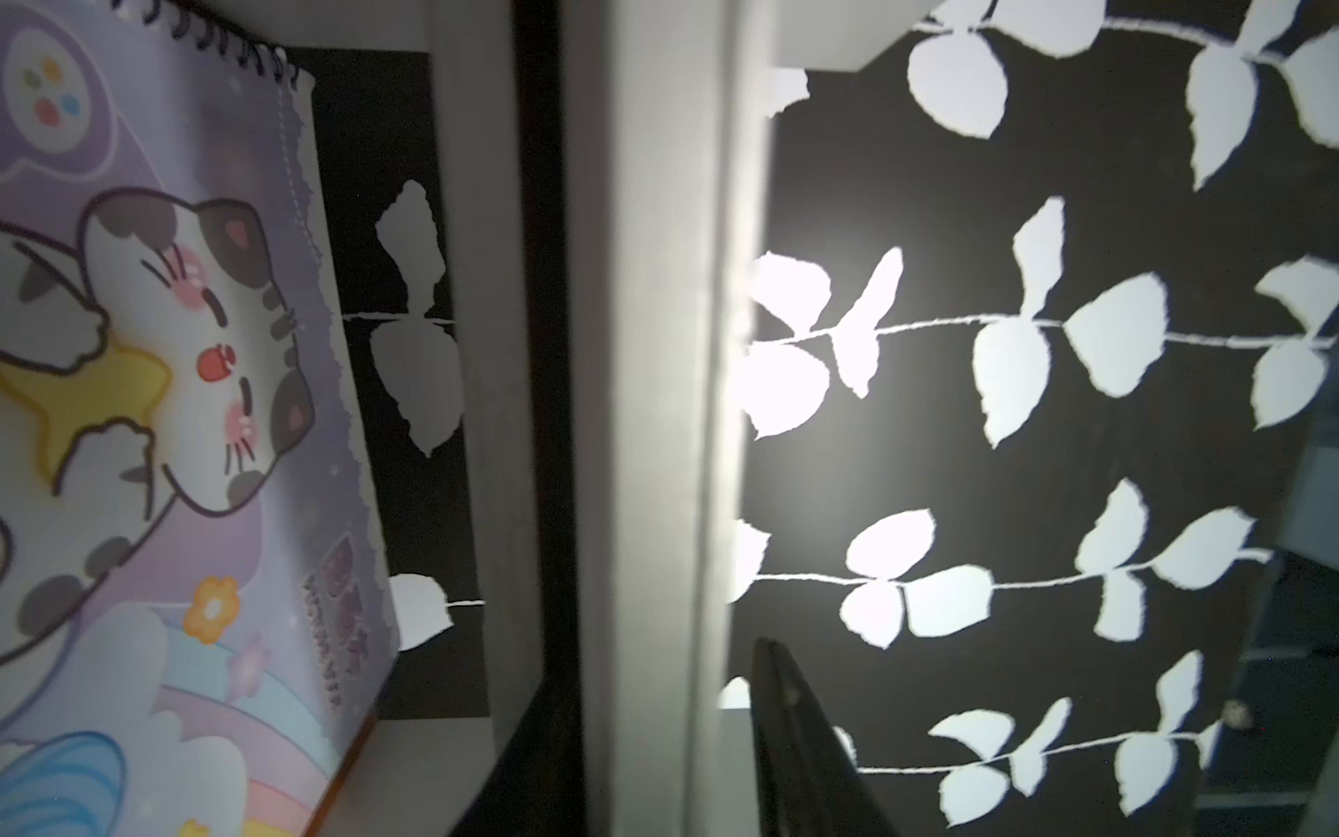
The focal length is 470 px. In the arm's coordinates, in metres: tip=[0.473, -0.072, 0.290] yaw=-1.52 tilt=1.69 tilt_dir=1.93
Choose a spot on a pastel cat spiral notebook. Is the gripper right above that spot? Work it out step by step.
Pastel cat spiral notebook: pixel (202, 640)
Spot straight below the gripper: (507, 685)
Gap right in the picture ≈ -0.068 m
Gap up in the picture ≈ 0.027 m
Picture right, in the arm's axes = (cos(yaw), sin(yaw)) = (cos(-1.52), sin(-1.52)) = (0.051, -0.999)
Picture up, in the arm's axes = (-sin(yaw), cos(yaw)) = (0.999, 0.051)
Move = gap right × picture right + gap up × picture up = -0.068 × (0.051, -0.999) + 0.027 × (0.999, 0.051) = (0.024, 0.069) m
New position = tip + move = (0.473, -0.072) + (0.024, 0.069) = (0.497, -0.003) m
Length of the move = √(0.024² + 0.069²) = 0.073 m
Lined up (within 0.02 m)? 0.073 ≥ 0.02, so no
